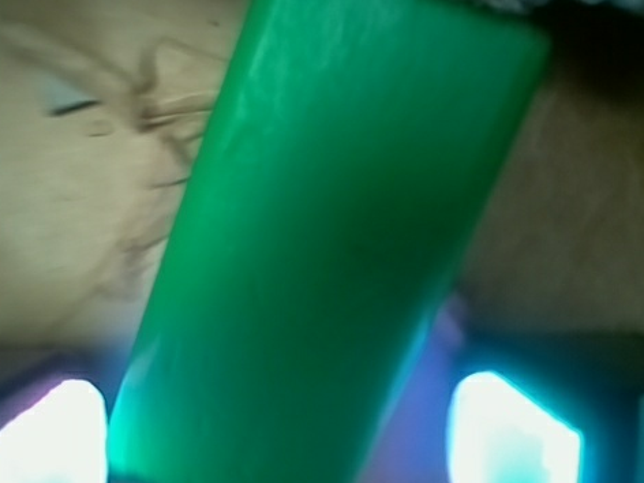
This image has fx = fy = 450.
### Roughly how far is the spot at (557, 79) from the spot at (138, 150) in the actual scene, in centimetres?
8.1 cm

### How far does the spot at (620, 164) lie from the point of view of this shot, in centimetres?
9.1 cm

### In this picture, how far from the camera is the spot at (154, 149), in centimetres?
8.1 cm

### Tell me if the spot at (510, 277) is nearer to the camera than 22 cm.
yes

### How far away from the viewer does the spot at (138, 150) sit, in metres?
0.081 m

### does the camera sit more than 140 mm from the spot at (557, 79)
no

